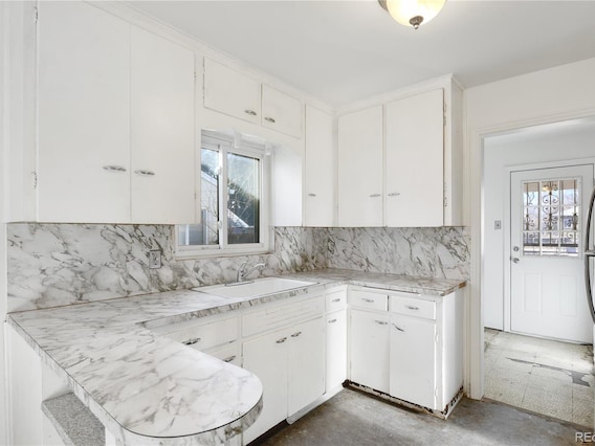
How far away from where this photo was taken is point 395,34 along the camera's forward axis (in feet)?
6.23

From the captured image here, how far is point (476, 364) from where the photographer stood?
2602 mm

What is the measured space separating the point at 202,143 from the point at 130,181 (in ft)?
2.99

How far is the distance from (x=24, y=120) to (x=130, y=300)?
101 centimetres

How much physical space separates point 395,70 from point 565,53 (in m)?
1.07

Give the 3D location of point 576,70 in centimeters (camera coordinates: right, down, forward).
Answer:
(193, -105, 222)

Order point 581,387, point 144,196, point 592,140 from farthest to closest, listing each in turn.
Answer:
point 592,140, point 581,387, point 144,196

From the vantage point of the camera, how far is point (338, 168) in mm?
3092

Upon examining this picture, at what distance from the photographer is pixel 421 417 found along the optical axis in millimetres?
2300

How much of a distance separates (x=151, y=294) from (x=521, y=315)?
4194 mm

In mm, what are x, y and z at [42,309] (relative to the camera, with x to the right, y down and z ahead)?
(-1275, 433, 1693)

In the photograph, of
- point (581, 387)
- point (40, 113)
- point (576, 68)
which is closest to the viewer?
point (40, 113)

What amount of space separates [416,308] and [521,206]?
8.85 ft

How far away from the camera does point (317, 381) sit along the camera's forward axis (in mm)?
2422

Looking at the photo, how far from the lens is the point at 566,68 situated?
2252 mm

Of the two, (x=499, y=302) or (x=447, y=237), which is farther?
(x=499, y=302)

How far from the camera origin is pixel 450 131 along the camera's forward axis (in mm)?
2448

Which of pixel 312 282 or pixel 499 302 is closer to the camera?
pixel 312 282

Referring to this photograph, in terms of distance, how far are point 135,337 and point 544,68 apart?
9.89 ft

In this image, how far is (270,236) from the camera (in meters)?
3.04

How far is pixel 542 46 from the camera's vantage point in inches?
79.1

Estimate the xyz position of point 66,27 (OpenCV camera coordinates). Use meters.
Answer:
(-1.04, -0.88, 1.52)

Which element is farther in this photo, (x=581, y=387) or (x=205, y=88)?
(x=581, y=387)
